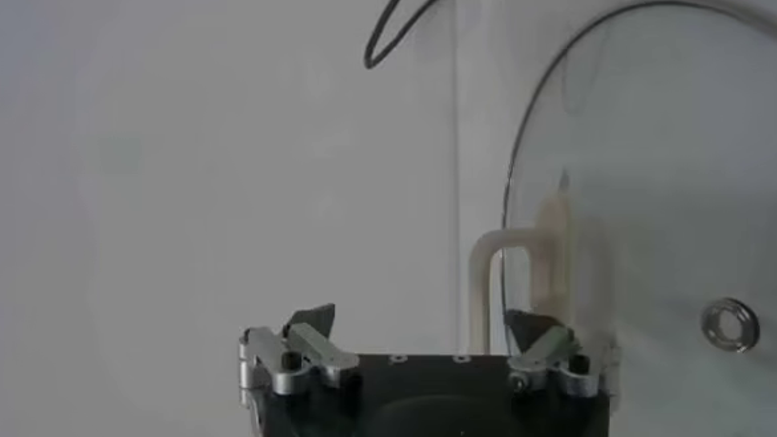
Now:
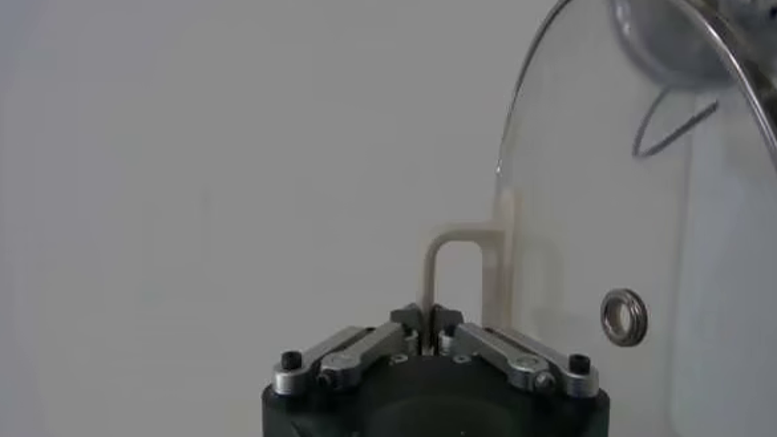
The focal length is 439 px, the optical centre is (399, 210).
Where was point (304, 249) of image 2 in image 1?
[12, 197]
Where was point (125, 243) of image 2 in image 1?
out of view
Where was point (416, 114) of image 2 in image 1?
[128, 33]
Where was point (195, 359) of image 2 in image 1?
out of view
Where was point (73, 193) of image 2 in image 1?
out of view
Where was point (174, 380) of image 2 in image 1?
out of view
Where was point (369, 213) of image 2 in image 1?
[88, 150]
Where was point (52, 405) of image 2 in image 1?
out of view
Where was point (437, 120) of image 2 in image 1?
[154, 39]
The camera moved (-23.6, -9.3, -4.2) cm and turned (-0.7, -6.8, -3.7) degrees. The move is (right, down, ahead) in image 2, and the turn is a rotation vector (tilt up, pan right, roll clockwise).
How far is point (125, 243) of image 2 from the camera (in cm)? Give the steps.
Same point in image 1: out of view, so can't triangulate
Estimated depth ≈ 55.3 cm
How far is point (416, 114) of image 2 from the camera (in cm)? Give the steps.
Same point in image 1: (128, 33)
Lens distortion: small
Without the rotation = (128, 33) rotated by (0.7, 6.8, 3.7) degrees = (205, 23)
Parallax in x = 205 - 416 = -211 px
Pixels from centre = 205 - 399 = -194 px
Depth = (focal length * move right - pixels from centre * move ahead) / parallax = (439 * (-23.6) - (-194) * (-4.2)) / (-211) = (-10360.4 - 814.8) / (-211) = -11175.2 / (-211) = 53.0 cm
